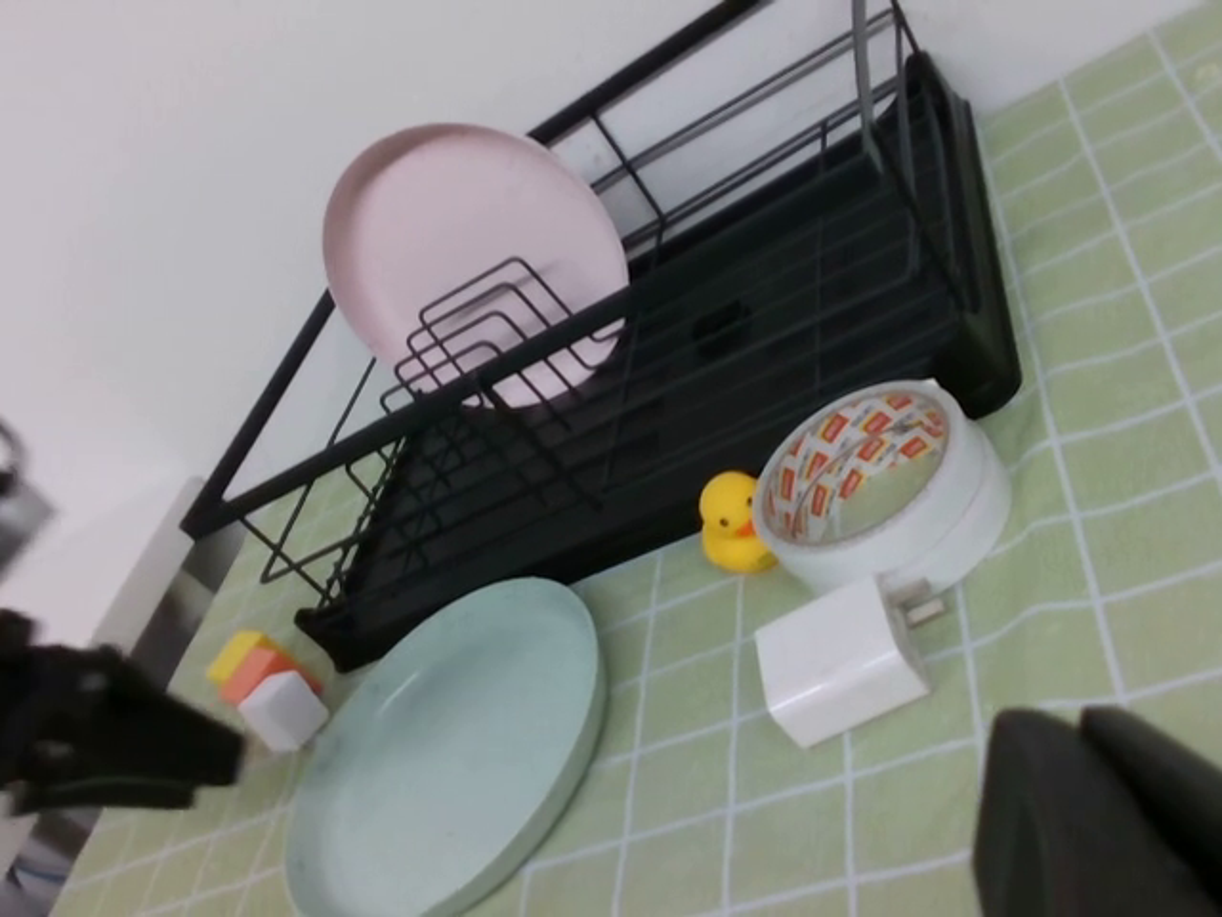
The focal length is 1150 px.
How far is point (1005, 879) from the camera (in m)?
0.108
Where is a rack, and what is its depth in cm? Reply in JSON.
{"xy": [829, 268], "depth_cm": 60.0}
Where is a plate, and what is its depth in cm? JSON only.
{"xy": [443, 201], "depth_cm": 67.0}
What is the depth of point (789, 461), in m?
0.496
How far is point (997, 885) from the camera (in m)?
0.110
